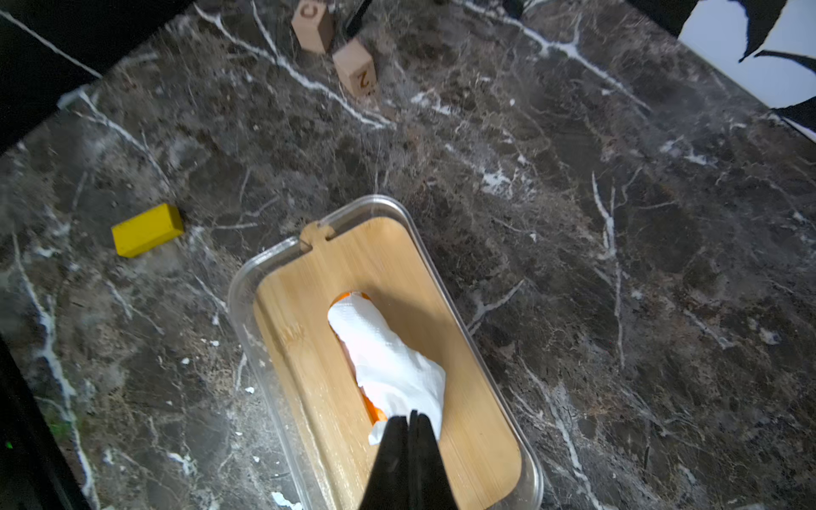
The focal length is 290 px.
The distance between the lens and the yellow block is 279 millimetres.
The yellow block is approximately 33 millimetres in width.
